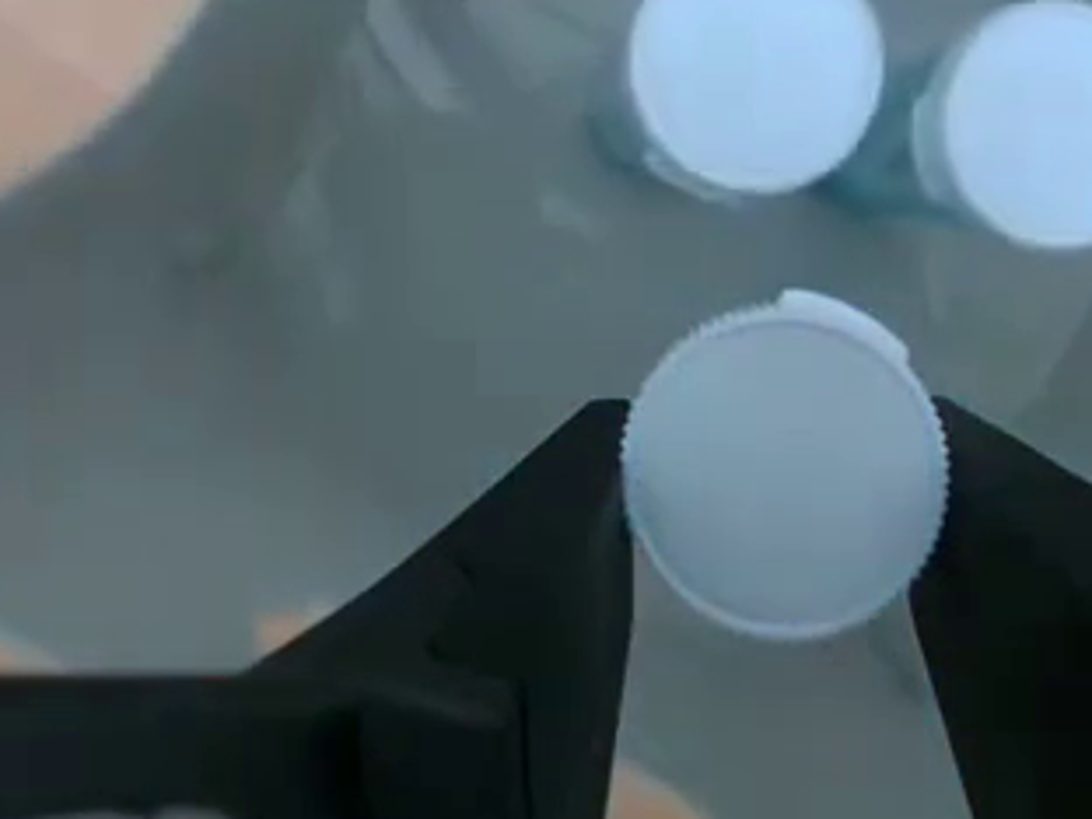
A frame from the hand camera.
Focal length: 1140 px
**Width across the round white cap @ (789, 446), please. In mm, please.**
About 25 mm

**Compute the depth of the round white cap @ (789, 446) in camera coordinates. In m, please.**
About 0.088 m

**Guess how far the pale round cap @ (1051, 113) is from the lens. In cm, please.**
About 11.7 cm

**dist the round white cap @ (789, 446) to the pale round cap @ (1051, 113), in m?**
About 0.052 m

